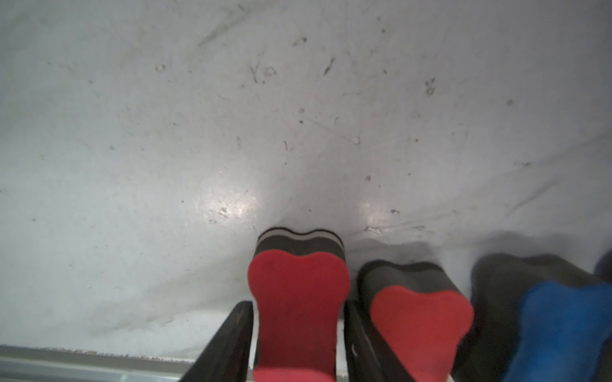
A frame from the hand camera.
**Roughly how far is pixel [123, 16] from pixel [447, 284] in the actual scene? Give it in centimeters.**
15

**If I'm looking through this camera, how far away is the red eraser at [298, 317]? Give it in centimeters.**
8

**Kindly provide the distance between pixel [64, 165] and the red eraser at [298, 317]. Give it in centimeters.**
12

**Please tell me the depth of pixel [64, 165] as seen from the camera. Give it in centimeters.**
9

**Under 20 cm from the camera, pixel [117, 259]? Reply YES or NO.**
YES

